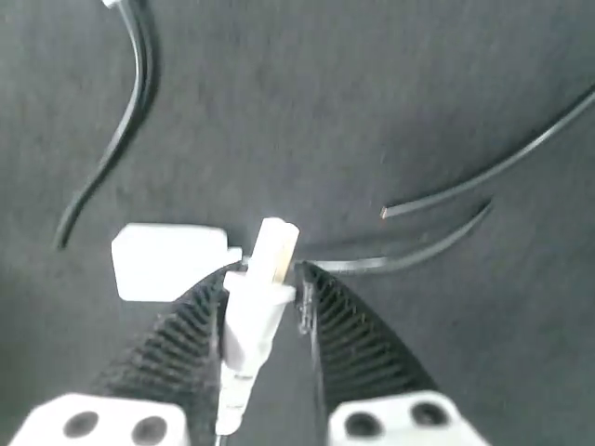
In the comparison between the white two-prong plug seen at (x=252, y=317) and the white outlet socket seen at (x=169, y=263), the closer to the camera is the white two-prong plug.
In camera coordinates, the point at (x=452, y=88) has a depth of 0.171 m.
The point at (x=87, y=190) is at a depth of 0.195 m.
